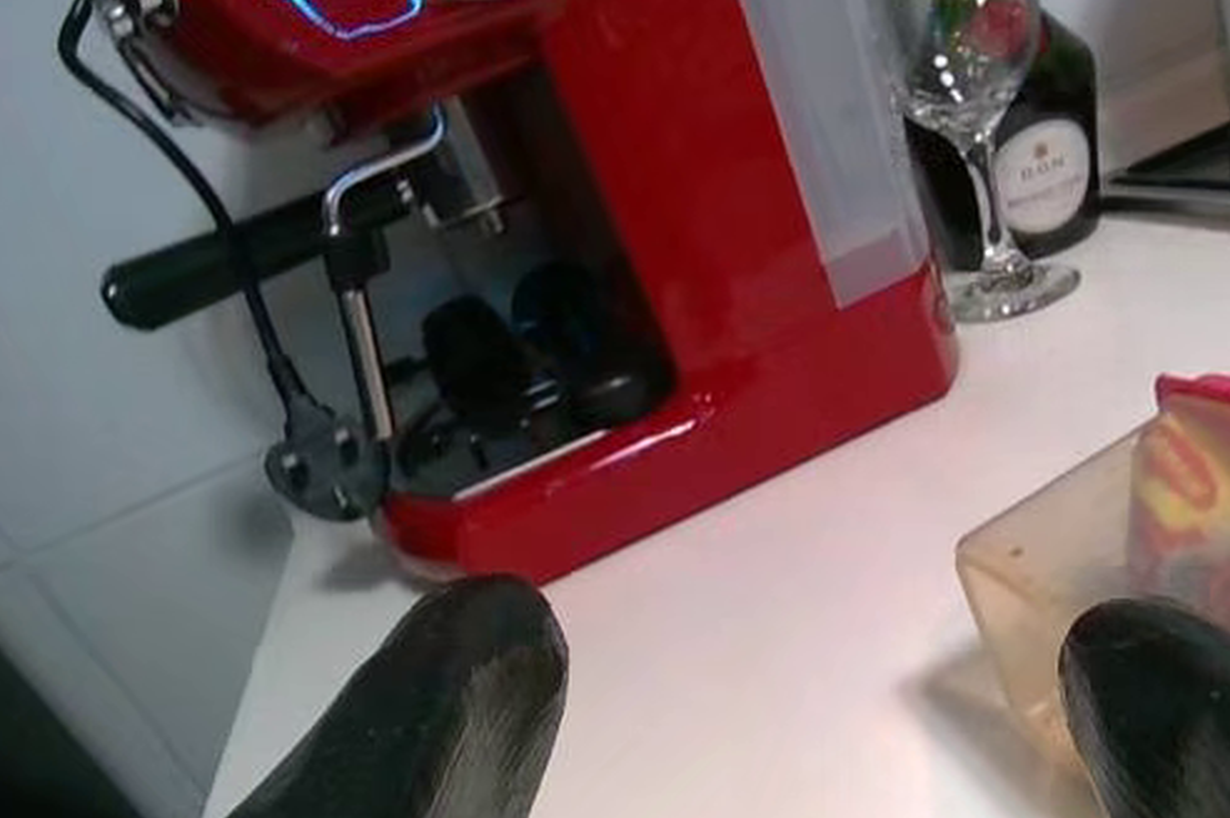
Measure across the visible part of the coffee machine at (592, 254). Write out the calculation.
True span ≈ 32.1 cm
Edges: (150, 254), (926, 254)
Span in the image = 926 - 150 = 776 px
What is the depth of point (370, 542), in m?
0.513
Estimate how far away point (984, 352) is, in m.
0.459
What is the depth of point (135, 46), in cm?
34.4
